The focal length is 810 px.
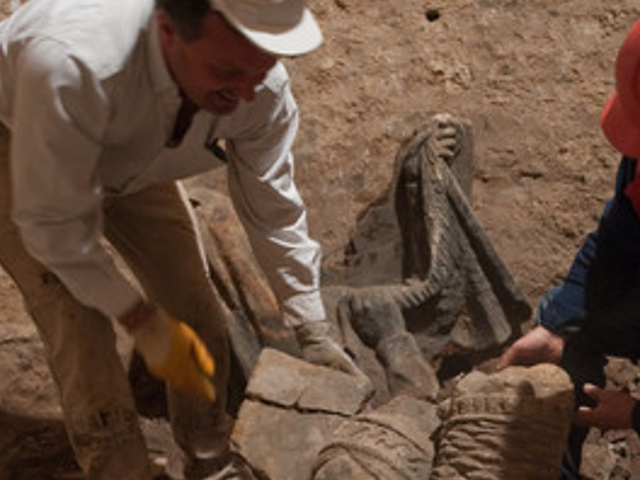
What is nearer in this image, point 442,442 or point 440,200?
point 442,442

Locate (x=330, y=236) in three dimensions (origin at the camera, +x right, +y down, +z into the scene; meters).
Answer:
(0.08, -0.01, 4.32)

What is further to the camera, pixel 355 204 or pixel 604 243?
pixel 355 204

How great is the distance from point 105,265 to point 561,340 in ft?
4.89

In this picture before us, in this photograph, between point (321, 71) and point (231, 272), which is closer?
point (231, 272)

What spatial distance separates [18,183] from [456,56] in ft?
9.00

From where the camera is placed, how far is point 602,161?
153 inches

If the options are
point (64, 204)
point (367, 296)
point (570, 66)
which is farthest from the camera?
point (570, 66)

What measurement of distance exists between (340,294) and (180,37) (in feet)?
5.18

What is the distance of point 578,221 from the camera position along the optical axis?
12.6 ft

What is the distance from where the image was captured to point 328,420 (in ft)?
9.71

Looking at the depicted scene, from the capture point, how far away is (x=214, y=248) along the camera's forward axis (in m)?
3.57

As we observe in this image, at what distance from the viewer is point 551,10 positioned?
433 cm

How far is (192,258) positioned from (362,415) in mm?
867

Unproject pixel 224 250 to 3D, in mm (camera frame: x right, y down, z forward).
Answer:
(-380, 58, 3581)

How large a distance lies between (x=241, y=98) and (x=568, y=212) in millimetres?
2101

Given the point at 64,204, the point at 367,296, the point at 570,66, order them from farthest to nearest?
the point at 570,66 > the point at 367,296 > the point at 64,204

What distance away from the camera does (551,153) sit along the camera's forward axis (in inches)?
160

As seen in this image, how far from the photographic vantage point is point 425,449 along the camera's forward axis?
269cm

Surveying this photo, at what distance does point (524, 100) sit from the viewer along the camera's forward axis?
167 inches

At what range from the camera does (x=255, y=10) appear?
85.9 inches

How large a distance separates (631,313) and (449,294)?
1092 millimetres

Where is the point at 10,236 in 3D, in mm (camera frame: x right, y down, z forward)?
(-958, 5, 2859)
